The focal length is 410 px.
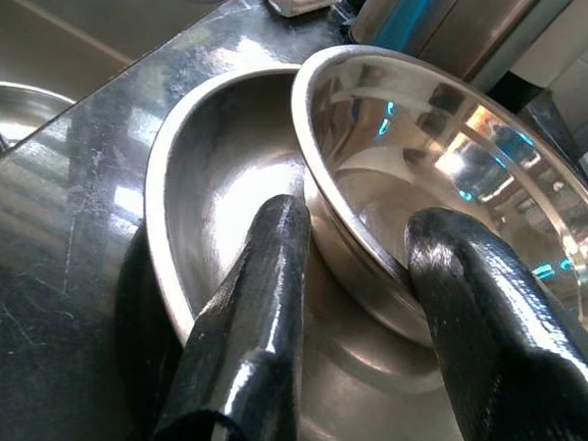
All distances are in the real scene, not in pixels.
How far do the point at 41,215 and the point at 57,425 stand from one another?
58 mm

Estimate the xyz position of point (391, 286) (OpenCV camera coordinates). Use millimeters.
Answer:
(23, 16, 99)

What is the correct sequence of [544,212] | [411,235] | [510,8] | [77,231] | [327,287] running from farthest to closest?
[510,8] → [544,212] → [327,287] → [77,231] → [411,235]

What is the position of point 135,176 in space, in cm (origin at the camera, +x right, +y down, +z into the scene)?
(-5.5, -1.5, 14.2)

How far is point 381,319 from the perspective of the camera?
13.9 centimetres

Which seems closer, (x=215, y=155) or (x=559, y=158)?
(x=215, y=155)

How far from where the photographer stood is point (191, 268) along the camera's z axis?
0.12 m

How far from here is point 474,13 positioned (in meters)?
0.23

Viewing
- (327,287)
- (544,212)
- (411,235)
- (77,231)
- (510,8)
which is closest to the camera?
(411,235)

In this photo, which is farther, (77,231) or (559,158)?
(559,158)

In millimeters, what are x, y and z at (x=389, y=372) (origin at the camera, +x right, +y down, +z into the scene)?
(31, 48, 132)

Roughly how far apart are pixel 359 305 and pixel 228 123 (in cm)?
8.0

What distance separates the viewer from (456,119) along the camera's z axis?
0.18 meters

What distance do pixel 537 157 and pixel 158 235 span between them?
0.536 ft

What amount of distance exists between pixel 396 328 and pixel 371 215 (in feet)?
0.16

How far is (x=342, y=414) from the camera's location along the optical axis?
116 mm

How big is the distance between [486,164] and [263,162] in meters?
0.10

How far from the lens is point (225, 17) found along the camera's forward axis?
0.26 meters

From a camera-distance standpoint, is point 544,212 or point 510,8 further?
point 510,8

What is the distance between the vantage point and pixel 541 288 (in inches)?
2.48

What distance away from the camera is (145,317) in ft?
0.37

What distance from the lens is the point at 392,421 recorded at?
12.1 centimetres

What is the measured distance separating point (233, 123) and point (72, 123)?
57mm
